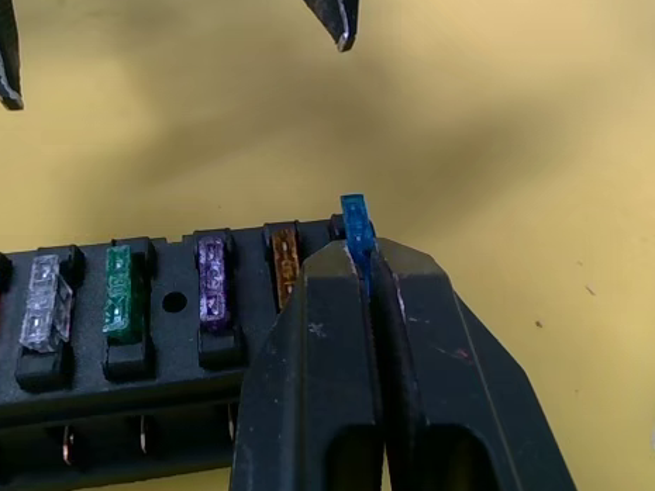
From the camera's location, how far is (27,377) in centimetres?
10.5

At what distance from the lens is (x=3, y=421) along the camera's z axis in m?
0.11

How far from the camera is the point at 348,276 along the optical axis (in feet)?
0.25

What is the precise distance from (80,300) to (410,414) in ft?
0.28

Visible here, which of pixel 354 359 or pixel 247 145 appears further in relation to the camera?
pixel 247 145

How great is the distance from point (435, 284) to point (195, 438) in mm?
73

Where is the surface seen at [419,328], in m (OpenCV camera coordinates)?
(0.011, 0.010, 0.070)

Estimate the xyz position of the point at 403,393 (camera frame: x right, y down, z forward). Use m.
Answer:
(0.009, 0.017, 0.064)

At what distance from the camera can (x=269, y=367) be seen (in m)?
0.07

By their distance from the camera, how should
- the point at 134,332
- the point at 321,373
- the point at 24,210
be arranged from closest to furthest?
the point at 321,373 → the point at 134,332 → the point at 24,210

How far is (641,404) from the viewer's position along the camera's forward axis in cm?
14.0

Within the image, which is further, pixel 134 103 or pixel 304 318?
pixel 134 103

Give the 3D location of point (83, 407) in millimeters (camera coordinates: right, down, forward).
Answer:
(-48, 32, 109)

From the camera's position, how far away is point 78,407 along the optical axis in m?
0.11

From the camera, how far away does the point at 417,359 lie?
6.6cm

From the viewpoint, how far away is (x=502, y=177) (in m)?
0.18

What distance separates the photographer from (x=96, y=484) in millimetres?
122

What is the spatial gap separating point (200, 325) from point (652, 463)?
4.23 inches

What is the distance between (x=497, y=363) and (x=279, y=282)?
0.06 metres

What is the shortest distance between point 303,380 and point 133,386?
2.33 inches

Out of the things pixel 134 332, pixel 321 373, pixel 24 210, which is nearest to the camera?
pixel 321 373

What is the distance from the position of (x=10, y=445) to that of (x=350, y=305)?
0.284 feet

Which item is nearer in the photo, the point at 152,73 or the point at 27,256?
the point at 27,256
